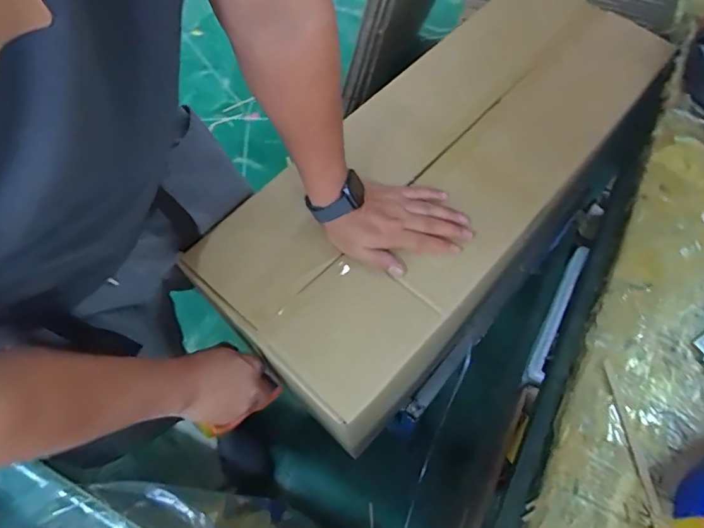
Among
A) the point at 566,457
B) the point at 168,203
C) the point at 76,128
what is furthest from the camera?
the point at 168,203

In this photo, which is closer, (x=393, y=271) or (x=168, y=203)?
(x=168, y=203)

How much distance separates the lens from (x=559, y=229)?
115.0 centimetres

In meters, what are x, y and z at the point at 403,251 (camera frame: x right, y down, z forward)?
(0.064, -0.015, 0.588)

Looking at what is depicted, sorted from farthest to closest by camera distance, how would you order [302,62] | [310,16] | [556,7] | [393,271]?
[556,7] > [393,271] > [302,62] > [310,16]

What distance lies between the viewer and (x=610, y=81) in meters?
0.75

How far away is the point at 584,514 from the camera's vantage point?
0.44m

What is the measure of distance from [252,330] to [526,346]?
81.4cm

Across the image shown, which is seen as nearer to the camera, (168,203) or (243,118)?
(168,203)

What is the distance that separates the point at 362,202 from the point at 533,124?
17.32 inches

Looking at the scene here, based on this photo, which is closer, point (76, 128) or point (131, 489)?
point (76, 128)

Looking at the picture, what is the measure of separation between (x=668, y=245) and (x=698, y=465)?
0.24 metres

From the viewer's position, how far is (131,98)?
0.33 meters

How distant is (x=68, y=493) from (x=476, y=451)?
0.80 meters

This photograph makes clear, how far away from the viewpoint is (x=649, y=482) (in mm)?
447

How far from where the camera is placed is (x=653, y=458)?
45.7 cm

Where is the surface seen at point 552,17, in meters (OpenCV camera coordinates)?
(0.354, -0.435, 0.832)

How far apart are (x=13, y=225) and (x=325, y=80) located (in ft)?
0.88

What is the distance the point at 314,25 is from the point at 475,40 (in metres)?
0.67

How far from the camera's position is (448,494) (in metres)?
1.06

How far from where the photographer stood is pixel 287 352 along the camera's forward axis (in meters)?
0.56

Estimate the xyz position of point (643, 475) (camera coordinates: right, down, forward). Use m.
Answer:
(0.281, 0.203, 0.450)

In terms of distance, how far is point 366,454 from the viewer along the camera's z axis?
47.03 inches
